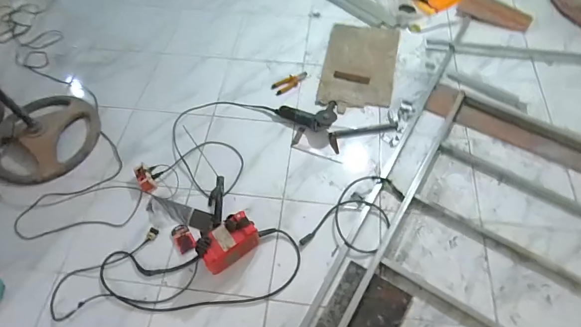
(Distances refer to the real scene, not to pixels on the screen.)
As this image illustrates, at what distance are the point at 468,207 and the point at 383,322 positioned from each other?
645 millimetres

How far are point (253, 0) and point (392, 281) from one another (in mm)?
2048

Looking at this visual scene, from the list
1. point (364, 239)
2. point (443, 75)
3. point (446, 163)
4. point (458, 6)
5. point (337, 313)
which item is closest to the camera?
point (337, 313)

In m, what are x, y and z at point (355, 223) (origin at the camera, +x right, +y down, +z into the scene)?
(0.270, 0.247, 1.455)

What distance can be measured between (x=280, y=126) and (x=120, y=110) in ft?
2.83

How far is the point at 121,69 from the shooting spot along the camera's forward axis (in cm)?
210.3

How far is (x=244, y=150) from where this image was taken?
66.93 inches

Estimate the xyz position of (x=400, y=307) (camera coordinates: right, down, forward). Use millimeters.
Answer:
(404, 526, 1283)

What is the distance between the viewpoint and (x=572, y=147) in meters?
1.67

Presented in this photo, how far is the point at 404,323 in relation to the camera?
1.25 m

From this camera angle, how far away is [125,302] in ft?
4.37

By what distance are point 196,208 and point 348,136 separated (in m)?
0.79

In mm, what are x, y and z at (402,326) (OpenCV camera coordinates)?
(397, 580, 1245)

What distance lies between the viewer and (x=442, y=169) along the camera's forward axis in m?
1.62

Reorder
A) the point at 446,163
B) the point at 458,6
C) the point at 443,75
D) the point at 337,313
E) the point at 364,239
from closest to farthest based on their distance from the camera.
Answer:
the point at 337,313, the point at 364,239, the point at 446,163, the point at 443,75, the point at 458,6

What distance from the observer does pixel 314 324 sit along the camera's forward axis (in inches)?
49.64

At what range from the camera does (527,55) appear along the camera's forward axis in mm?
1978

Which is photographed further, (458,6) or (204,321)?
(458,6)

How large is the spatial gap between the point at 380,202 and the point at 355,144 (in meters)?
0.32

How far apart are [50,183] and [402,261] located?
158.1 centimetres

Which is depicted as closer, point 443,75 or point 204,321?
point 204,321

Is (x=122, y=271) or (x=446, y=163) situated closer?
(x=122, y=271)

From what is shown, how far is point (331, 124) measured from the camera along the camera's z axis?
1.72 metres
